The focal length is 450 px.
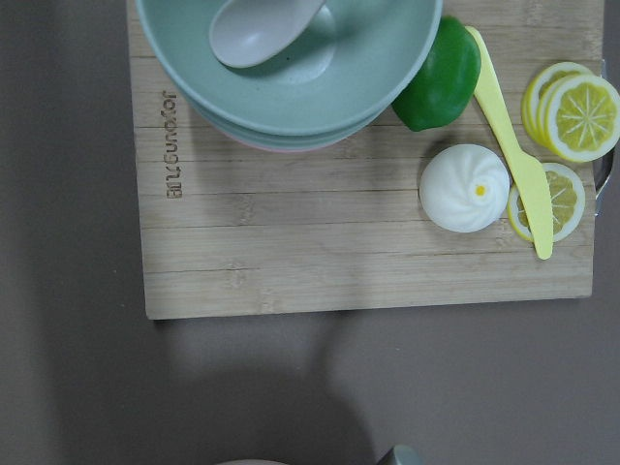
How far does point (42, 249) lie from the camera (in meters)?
0.32

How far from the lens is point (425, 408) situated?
14.04 inches

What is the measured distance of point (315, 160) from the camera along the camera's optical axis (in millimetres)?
311

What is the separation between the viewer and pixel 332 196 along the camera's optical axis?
31.5 centimetres

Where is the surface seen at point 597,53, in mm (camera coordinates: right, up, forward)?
(208, 129, 325)

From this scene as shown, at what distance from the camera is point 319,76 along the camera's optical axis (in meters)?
0.25

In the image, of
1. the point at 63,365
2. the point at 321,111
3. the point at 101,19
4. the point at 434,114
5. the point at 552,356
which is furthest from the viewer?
the point at 552,356

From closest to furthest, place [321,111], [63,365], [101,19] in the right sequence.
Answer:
1. [321,111]
2. [101,19]
3. [63,365]

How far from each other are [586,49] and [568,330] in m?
0.21

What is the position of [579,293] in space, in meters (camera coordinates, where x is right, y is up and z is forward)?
(0.206, -0.048, 0.343)

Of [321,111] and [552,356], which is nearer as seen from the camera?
[321,111]

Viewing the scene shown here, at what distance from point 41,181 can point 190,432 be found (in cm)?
21.3

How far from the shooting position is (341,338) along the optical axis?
1.128ft

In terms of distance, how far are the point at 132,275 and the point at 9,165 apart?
4.40 inches

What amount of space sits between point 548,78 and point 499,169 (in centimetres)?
8.2

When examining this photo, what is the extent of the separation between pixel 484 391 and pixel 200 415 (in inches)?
8.86

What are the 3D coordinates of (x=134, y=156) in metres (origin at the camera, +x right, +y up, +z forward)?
(-0.124, 0.052, 0.314)

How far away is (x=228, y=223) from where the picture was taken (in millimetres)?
310

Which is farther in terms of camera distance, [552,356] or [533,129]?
[552,356]

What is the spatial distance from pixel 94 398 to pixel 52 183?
0.16 meters

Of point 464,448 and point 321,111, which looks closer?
point 321,111

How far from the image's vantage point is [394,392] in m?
0.35

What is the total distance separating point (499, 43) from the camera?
1.039 ft
